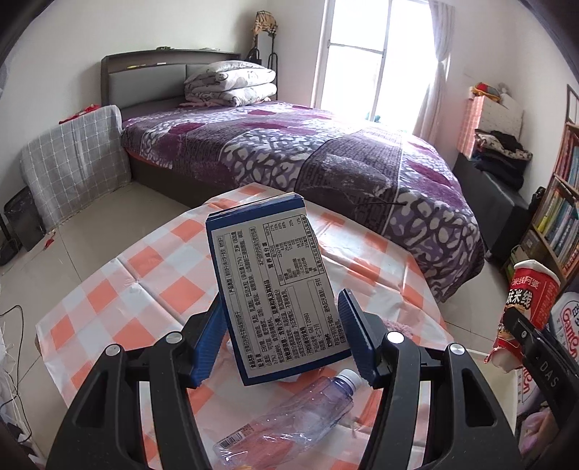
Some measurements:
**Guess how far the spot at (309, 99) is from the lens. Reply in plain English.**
Maybe 89.8 inches.

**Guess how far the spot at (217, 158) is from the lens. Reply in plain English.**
Maybe 27.1 inches.

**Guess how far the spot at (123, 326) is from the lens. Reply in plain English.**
Maybe 9.8 inches.

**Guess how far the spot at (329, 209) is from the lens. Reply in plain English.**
Maybe 22.4 inches.

